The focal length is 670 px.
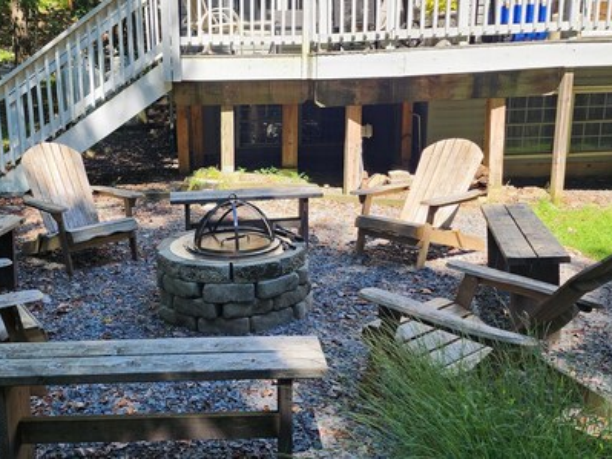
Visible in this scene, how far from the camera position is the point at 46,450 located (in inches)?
113

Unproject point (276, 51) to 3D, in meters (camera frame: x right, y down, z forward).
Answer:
(-0.40, -2.41, 9.04)

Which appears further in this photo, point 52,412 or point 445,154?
point 445,154

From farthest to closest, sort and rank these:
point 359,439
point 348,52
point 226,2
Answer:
point 226,2, point 348,52, point 359,439

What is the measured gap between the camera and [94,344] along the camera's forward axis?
280cm

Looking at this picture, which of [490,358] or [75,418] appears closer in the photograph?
[75,418]

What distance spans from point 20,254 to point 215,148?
511cm

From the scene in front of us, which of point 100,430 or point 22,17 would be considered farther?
point 22,17

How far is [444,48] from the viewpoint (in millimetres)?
7705

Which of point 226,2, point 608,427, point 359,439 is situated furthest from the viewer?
point 226,2

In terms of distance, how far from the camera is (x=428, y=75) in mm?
8044

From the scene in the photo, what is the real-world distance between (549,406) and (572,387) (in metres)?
0.32

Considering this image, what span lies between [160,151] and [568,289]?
9389 millimetres

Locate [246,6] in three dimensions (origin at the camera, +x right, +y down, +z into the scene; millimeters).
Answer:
(-980, -3624, 10823)

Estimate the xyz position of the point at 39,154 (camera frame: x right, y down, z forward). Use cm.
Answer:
(-233, -66, 563)

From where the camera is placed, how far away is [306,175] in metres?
9.26

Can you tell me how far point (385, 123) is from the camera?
35.1 ft

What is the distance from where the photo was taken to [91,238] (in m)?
5.16

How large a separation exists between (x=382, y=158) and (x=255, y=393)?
25.8ft

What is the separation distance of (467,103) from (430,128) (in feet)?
2.07

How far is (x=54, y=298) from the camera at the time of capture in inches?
184

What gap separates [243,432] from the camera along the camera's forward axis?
2.73 metres

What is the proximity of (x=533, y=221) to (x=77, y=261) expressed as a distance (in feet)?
12.0
